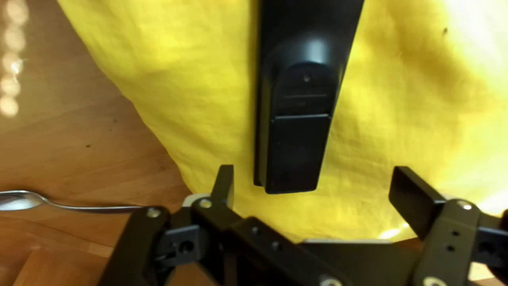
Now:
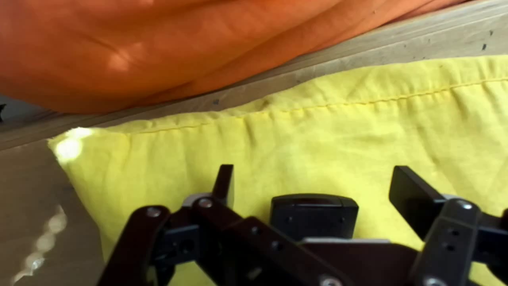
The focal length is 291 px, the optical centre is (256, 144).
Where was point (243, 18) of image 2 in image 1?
out of view
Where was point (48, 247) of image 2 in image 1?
[20, 47]
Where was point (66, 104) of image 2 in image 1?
out of view
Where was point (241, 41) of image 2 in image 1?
out of view
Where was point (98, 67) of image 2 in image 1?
out of view
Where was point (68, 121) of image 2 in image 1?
out of view
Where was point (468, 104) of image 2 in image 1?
out of view
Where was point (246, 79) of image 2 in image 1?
out of view
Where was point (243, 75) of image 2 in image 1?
out of view
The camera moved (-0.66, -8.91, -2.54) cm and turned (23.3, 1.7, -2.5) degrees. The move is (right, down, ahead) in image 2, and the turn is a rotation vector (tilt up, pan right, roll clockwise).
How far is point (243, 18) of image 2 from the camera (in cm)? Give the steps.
Match in image 1: out of view, so can't triangulate
Depth by eye ≈ 16.6 cm
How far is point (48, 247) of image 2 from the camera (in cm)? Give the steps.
Match in image 1: (20, 47)
Lens distortion: small
With the camera's turn undone = (20, 47) rotated by (-23.3, -1.7, 2.5) degrees = (21, 158)
Disparity in y = 158 − 247 = -89 px
Pixels from centre = 158 − 144 = 14 px
Depth = (focal length × move down − pixels from centre × move ahead) ÷ disparity = (291 × (-8.91) − 14 × (-2.54)) ÷ (-89) = (-2592.81 − (-35.56)) ÷ (-89) = -2557.25 ÷ (-89) = 28.7 cm
